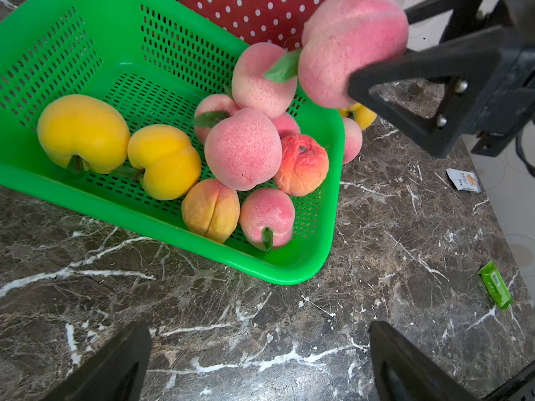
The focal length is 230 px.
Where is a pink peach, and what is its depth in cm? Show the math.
Pixel: (259, 94)
Endpoints: (235, 67), (295, 90)
Span in pixels = √((295 − 235)² + (90 − 67)²) = 64 px
Actual span ≈ 7.5 cm
Distance from the camera = focal length × actual span / span in pixels = 230 × 7.5 / 64 = 27.0 cm
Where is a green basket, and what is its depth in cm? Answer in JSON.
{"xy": [146, 57], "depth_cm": 33.9}
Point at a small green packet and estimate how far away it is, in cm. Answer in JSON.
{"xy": [489, 273], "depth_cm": 48.6}
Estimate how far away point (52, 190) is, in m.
0.184
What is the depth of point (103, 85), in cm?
31.7
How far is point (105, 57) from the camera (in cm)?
31.5
